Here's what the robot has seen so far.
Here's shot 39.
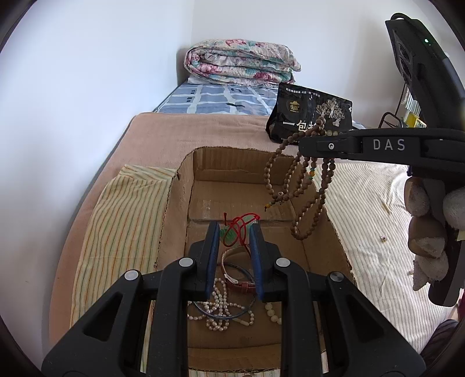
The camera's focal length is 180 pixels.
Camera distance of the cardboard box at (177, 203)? The depth is 7.8 in.
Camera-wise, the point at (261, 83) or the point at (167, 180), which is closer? Pretty sure it's the point at (167, 180).
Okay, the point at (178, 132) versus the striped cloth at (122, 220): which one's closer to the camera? The striped cloth at (122, 220), I think.
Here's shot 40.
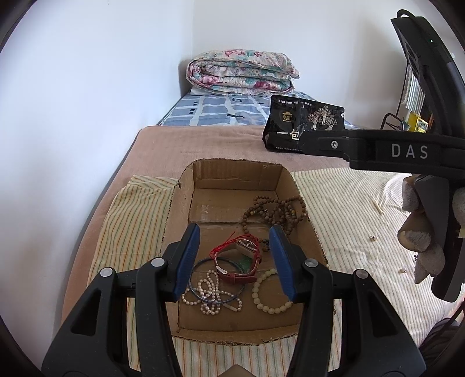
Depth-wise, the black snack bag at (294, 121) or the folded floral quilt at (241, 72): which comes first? The black snack bag, by the look of it.
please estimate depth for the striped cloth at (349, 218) It's about 11.3 in away.
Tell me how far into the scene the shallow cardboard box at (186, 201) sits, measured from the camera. Looks like 10.7 in.
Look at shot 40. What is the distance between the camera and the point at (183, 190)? Approximately 10.5 in.
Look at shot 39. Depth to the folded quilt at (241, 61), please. Its depth is about 36.0 in.
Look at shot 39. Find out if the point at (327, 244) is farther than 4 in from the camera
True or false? True.
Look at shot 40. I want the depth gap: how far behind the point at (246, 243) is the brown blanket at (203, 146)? 10.1 in more distance.
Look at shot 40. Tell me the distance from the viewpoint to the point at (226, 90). Approximately 40.6 in.
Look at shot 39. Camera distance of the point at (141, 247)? The point at (141, 247) sits about 7.5 in away.
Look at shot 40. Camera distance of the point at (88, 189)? Estimated at 10.8 in.
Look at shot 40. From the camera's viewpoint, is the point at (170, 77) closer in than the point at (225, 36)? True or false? True.
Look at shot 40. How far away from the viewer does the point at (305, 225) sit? Roughly 8.5 in.
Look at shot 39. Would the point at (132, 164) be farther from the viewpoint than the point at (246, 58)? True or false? False.
